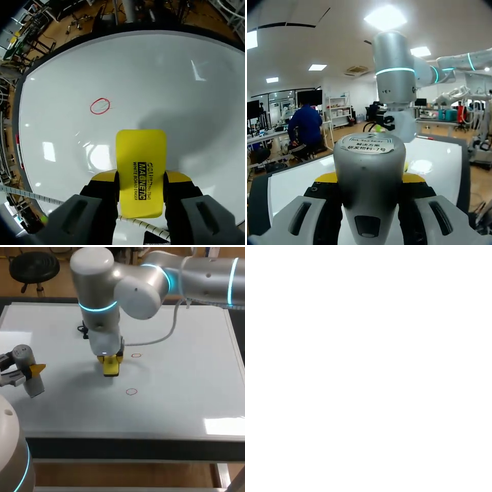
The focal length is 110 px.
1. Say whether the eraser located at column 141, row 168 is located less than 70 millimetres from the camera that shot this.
no
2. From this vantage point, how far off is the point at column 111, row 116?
166 millimetres
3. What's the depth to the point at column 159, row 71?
148 millimetres
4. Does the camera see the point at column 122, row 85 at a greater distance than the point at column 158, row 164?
yes
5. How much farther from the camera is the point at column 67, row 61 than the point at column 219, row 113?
77 millimetres
